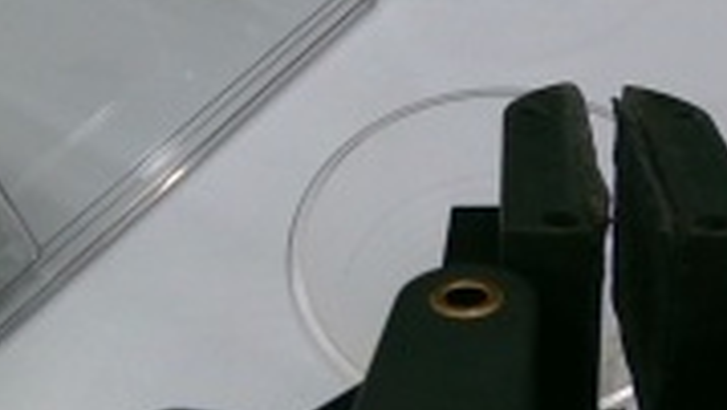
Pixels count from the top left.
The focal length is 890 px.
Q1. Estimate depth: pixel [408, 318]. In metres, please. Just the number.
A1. 0.070

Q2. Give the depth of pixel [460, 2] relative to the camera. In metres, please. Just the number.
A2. 0.338

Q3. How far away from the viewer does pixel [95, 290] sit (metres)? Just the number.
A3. 0.270

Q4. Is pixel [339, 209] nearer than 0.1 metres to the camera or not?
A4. No.

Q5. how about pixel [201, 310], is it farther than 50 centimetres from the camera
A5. No.

